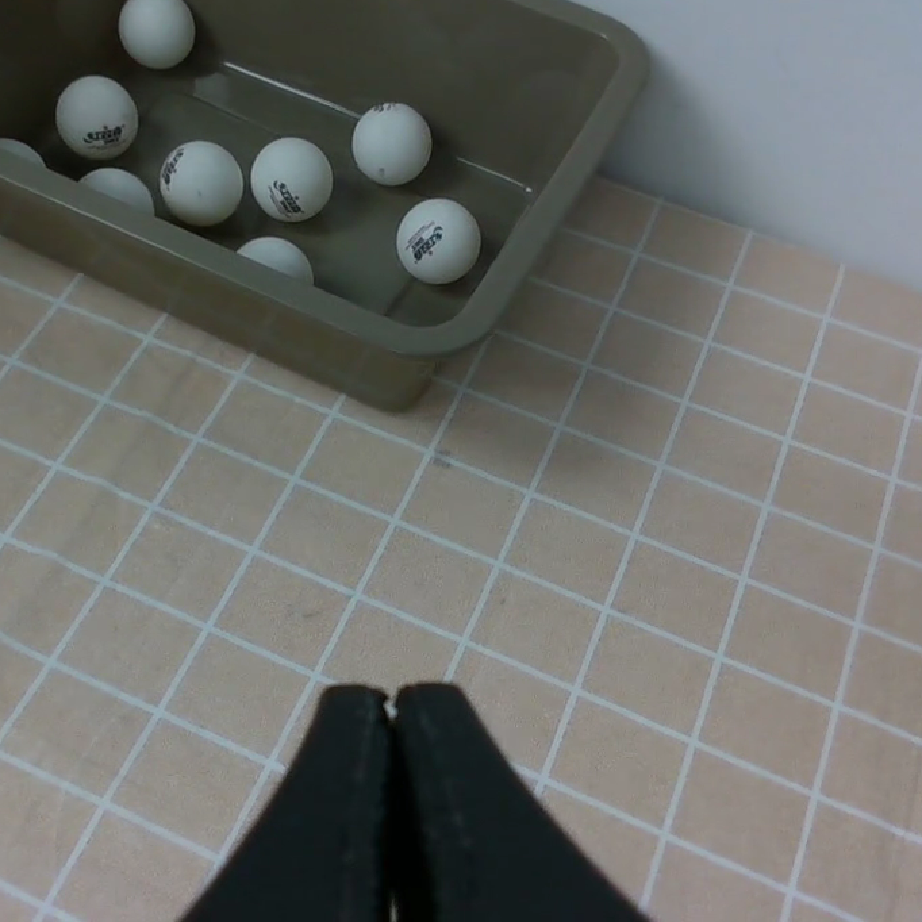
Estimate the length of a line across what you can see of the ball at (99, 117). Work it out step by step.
Real span ≈ 3.9 cm
Endpoints: (56, 117), (137, 117)
Span in pixels = 137 − 56 = 81 px
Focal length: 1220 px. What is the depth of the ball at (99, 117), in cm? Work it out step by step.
Distance = focal length × real span ÷ span in pixels = 1220 × 3.9 ÷ 81 = 58.7 cm
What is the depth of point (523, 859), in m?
0.083
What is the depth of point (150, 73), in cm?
66.8
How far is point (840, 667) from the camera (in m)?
0.497
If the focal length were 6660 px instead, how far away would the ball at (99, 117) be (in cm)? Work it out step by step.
Distance = focal length × real span ÷ span in pixels = 6660 × 3.9 ÷ 81 = 320.7 cm
